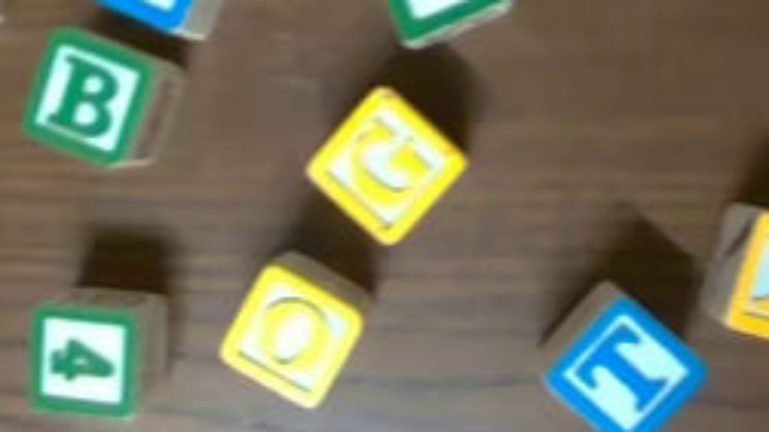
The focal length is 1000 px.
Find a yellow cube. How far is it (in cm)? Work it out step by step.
Position in the image: (384, 170)
Endpoints: (340, 125), (431, 207)
Size in pixels = sqrt((431 - 340)**2 + (207 - 125)**2) = 122 px
True size ~ 3.1 cm
Depth = focal length * true size / size in pixels = 1000 * 3.1 / 122 = 25.4 cm
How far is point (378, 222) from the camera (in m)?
0.257
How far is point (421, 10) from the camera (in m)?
0.249
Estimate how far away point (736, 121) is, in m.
0.271
